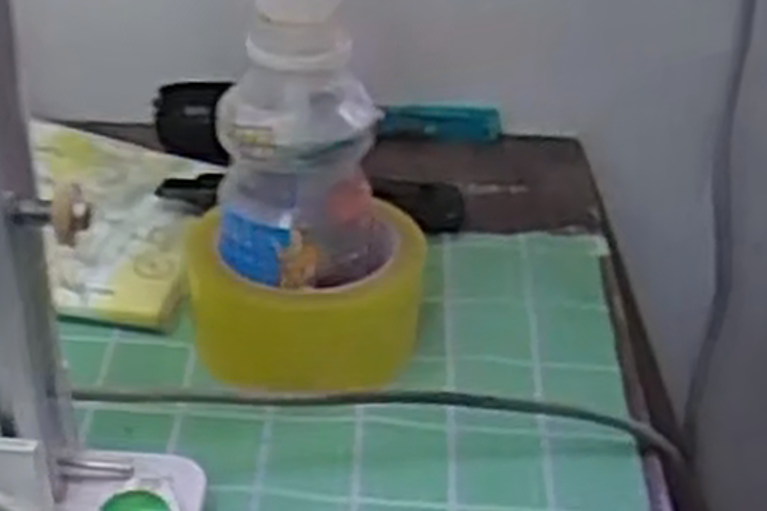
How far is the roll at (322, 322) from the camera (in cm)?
55.7
